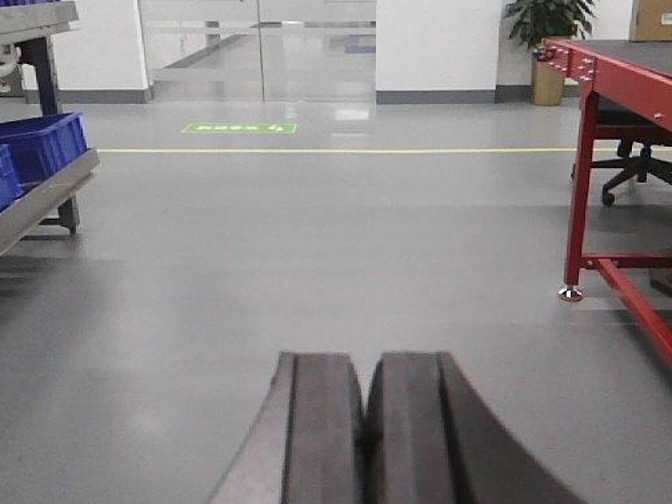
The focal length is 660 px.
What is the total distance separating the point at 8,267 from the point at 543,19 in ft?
12.95

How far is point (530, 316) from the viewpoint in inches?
78.96

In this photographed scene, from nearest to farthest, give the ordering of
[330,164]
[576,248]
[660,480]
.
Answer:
[660,480] < [576,248] < [330,164]

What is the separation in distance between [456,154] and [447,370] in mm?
3754

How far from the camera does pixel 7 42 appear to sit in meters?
1.88

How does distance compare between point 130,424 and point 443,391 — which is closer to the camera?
point 443,391

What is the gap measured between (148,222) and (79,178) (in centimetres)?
48.7

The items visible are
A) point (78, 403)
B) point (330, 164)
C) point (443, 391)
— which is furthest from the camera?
point (330, 164)

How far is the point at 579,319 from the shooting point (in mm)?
1981

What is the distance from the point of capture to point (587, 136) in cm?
194.0

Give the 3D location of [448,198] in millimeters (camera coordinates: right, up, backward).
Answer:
(530, 254, -3048)

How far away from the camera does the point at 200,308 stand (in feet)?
6.91

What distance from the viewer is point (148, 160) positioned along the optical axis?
3732 mm

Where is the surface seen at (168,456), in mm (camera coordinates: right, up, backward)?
(-366, -449, -1490)

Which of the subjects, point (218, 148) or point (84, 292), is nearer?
point (84, 292)

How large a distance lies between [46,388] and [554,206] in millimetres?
2146

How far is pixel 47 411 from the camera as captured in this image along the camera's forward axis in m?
1.65

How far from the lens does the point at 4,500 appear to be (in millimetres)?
1390

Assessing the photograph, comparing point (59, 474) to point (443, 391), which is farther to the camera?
point (59, 474)

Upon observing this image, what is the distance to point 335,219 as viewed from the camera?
2.81 metres

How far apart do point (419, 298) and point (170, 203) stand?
1436 millimetres

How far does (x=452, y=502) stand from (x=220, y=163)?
145.11 inches

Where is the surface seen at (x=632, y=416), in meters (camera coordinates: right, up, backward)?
(0.706, -0.391, -1.559)
